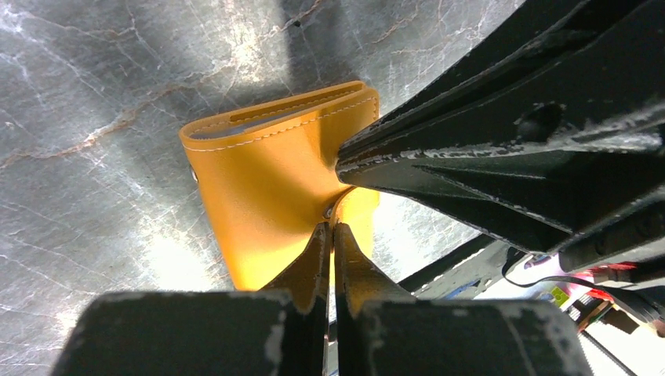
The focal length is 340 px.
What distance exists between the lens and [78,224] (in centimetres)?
11.5

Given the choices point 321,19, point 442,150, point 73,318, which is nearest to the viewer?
point 442,150

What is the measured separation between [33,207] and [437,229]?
235mm

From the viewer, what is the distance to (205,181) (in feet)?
0.38

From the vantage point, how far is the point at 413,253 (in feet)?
0.87

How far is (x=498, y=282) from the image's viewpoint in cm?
44.7

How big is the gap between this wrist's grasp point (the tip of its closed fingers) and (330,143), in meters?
0.04

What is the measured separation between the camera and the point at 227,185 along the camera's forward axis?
11.7 cm

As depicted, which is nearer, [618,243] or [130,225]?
[618,243]

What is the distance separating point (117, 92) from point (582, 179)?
0.439 feet

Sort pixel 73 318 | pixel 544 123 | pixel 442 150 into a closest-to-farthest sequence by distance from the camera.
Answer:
pixel 544 123 < pixel 442 150 < pixel 73 318

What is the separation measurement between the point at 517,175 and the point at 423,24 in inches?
3.04

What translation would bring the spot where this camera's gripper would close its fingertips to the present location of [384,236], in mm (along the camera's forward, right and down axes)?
(78, 33, 13)

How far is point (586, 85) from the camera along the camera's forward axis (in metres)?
0.06

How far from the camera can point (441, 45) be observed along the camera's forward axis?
15.1 cm

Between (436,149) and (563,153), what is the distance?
33mm

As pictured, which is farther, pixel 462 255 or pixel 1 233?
pixel 462 255

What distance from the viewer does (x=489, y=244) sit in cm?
34.5

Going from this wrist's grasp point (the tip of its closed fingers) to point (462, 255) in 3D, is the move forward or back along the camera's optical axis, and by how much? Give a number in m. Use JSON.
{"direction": "forward", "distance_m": 0.181}

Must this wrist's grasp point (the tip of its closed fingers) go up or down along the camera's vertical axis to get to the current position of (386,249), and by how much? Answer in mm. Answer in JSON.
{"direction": "down", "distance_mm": 24}

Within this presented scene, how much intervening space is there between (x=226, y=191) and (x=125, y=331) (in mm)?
91

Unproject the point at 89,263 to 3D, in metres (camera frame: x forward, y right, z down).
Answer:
(0.126, -0.093, 0.028)

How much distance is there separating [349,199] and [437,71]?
7.4cm

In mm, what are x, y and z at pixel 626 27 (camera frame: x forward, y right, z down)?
(56, 48, -27)

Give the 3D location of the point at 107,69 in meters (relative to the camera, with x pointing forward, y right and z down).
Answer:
(0.093, -0.064, -0.033)

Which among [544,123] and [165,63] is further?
[165,63]

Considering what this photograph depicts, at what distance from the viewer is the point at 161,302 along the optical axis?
0.108ft
